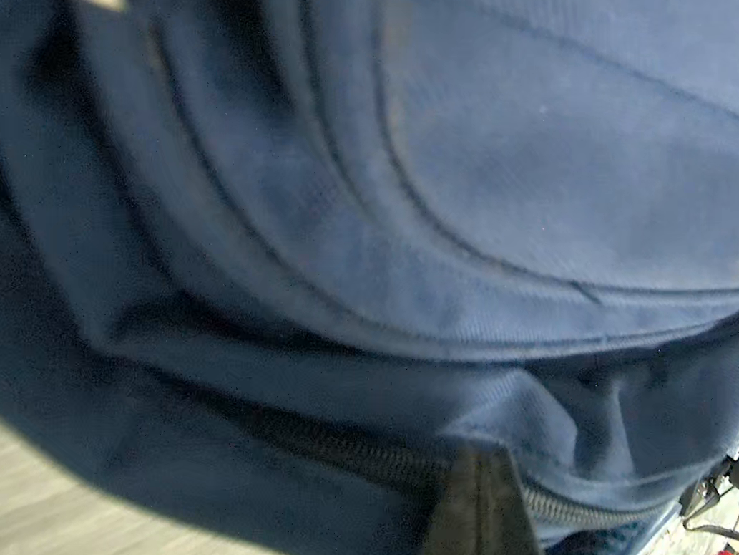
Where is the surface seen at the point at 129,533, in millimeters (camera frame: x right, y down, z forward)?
(-49, 49, 123)

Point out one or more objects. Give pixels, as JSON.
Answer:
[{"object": "zip", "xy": [365, 458]}]

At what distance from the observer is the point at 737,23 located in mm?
56

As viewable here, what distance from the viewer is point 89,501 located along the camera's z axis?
0.114m

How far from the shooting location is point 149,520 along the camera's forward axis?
12.4 centimetres

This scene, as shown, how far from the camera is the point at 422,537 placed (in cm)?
9.3

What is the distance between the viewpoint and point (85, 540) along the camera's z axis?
0.118 meters

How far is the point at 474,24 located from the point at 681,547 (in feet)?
2.218

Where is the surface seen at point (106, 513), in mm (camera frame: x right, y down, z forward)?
(-51, 43, 118)

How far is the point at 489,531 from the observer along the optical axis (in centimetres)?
7.3

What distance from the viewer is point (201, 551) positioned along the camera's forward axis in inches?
5.39

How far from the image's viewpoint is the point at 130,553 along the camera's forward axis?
12.5 cm
